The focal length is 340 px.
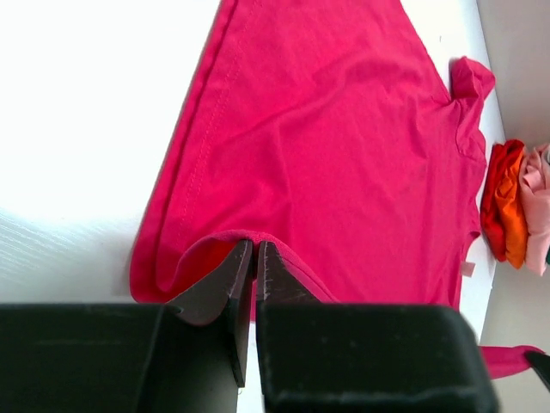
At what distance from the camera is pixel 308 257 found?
28.8cm

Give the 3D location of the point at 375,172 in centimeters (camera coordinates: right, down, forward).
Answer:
(11.3, -3.9, 35.5)

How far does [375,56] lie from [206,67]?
0.206 meters

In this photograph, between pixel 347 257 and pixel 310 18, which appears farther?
pixel 347 257

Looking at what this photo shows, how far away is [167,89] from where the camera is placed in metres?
0.190

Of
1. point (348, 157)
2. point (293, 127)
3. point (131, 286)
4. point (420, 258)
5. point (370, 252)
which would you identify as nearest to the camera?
point (131, 286)

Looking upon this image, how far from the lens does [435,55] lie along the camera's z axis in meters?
0.449

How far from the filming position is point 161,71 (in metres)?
0.186

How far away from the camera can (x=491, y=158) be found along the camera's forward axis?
702 millimetres

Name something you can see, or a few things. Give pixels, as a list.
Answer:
- hem (250, 237)

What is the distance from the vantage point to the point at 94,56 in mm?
163

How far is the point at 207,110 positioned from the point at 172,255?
0.297ft

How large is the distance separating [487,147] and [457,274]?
0.292 metres

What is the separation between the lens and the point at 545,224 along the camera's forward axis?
647 mm

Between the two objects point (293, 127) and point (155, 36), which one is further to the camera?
point (293, 127)

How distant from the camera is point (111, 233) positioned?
175 millimetres

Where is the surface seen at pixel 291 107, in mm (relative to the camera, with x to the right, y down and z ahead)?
(18, -79, 260)

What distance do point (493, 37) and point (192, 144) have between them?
660mm
